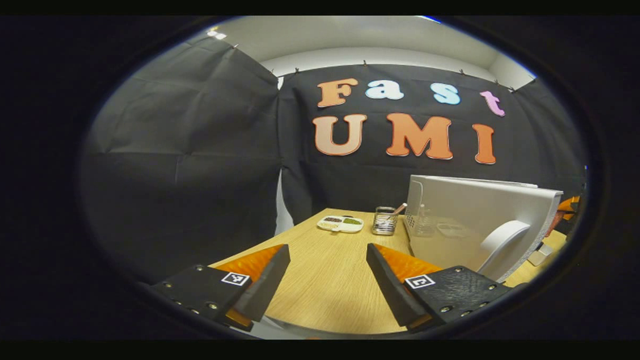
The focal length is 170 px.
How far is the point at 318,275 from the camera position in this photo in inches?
12.77

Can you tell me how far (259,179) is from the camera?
1.008m

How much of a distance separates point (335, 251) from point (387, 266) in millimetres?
379

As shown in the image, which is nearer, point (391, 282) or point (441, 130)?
point (391, 282)

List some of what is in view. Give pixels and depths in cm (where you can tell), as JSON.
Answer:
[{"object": "microwave door", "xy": [478, 225]}, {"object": "wire utensil holder", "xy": [385, 221]}, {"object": "wooden table", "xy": [327, 299], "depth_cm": 23.6}, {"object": "divided snack dish", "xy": [340, 224], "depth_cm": 66.3}]

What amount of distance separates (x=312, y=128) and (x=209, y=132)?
0.644 metres

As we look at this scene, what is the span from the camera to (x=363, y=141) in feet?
3.024

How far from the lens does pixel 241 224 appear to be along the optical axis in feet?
2.862

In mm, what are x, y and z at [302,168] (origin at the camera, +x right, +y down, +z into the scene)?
(-121, -88, 1141)

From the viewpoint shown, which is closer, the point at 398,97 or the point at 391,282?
the point at 391,282

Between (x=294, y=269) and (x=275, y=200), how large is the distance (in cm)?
85.6

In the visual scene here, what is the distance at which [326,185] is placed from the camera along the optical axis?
1.038 m

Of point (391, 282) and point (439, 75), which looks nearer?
point (391, 282)

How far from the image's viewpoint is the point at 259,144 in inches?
39.39

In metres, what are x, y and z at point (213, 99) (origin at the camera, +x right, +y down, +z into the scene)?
(-0.554, -0.471, 0.652)

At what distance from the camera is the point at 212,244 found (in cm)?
67.7

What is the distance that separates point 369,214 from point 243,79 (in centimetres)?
121.9

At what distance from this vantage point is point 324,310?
8.08 inches
